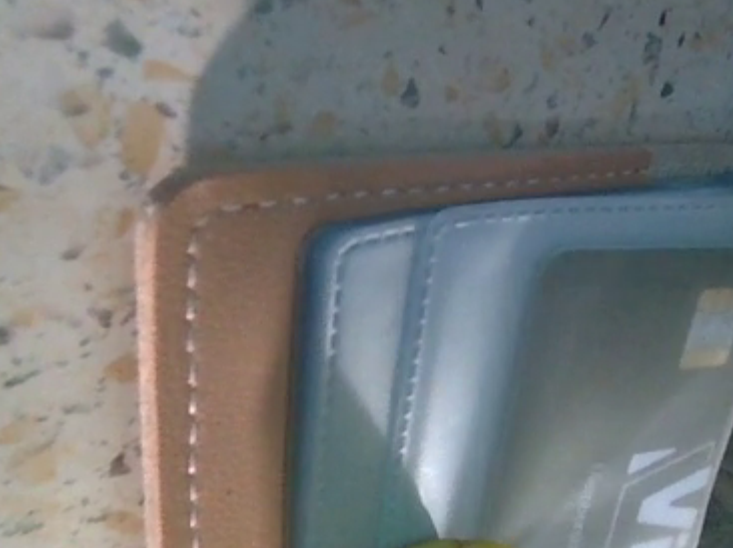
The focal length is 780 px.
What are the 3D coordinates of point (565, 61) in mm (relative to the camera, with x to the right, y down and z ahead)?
(21, -22, 81)

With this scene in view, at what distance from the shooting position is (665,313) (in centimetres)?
9.5

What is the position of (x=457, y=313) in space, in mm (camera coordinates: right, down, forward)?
(9, 4, 79)

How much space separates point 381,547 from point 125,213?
0.150 ft

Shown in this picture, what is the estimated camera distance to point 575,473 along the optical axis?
0.10 m

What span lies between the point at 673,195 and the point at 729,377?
3.3 centimetres

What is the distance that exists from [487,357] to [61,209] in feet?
0.15

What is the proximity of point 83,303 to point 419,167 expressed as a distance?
3.1 cm

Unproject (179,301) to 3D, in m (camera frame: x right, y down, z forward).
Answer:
(-0.015, 0.002, 0.066)

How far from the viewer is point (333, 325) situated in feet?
0.24

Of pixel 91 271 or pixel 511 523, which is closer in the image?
pixel 91 271

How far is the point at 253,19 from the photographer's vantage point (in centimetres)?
6.3

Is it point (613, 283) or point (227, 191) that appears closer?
point (227, 191)

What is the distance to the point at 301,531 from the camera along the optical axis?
0.08 metres

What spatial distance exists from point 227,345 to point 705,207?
6.1 centimetres

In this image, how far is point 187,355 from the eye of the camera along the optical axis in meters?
0.07

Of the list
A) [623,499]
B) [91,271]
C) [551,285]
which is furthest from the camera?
[623,499]

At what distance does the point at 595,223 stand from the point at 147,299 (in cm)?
4.8

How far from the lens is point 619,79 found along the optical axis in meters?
0.09

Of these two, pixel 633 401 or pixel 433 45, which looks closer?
pixel 433 45

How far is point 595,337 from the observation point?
0.296ft

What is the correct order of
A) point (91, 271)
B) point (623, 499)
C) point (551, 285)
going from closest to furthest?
point (91, 271), point (551, 285), point (623, 499)

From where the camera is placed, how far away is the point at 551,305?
0.09m
